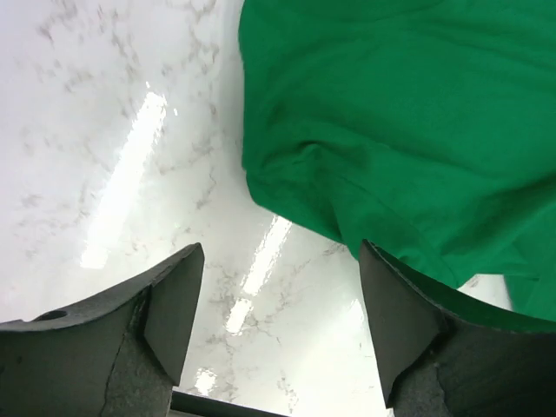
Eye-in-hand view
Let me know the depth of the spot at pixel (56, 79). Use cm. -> roughly 18.7cm
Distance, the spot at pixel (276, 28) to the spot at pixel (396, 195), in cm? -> roughly 13.4cm
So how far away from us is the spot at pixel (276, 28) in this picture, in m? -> roughly 0.199m
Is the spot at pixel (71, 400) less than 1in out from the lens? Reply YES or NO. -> NO
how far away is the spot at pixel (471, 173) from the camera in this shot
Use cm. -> roughly 25.6cm
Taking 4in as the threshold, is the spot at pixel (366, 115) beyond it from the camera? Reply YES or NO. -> YES
